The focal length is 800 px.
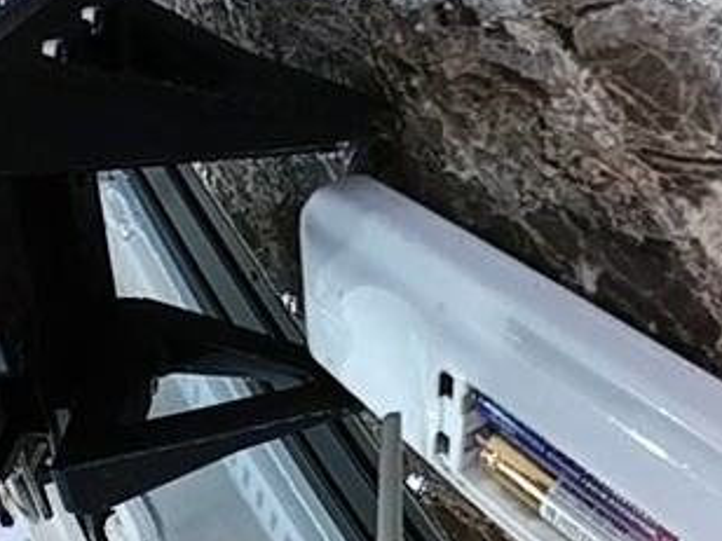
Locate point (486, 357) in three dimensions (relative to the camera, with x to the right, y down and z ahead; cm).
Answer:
(2.0, 1.4, 12.6)

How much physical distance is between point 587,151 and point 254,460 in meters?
0.209

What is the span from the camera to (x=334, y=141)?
154mm

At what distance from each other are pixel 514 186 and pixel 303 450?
0.501ft

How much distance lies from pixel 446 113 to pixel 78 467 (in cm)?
11.3

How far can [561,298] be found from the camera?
12.3 centimetres

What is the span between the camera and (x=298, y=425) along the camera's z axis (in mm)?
185

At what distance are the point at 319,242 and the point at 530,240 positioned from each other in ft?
0.149

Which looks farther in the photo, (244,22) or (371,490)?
(371,490)

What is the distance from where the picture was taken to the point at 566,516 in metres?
0.119

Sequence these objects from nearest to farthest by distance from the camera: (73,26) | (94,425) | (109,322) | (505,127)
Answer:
1. (505,127)
2. (73,26)
3. (94,425)
4. (109,322)

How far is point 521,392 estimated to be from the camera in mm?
120

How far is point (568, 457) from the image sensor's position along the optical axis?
0.117 m

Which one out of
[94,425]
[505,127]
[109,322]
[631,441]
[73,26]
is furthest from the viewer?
[109,322]

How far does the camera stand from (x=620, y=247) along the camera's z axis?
0.120 m

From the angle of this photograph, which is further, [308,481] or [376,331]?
[308,481]

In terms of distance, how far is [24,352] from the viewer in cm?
16.1

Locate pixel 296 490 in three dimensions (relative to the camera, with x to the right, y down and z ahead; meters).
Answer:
(-0.022, 0.074, 0.264)

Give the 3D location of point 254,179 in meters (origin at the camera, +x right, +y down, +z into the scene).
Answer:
(-0.030, -0.026, 0.224)

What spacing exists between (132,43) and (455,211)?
0.079m

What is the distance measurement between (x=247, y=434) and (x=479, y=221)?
0.248 ft

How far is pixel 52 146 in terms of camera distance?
0.439ft

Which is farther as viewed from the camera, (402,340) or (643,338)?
(402,340)
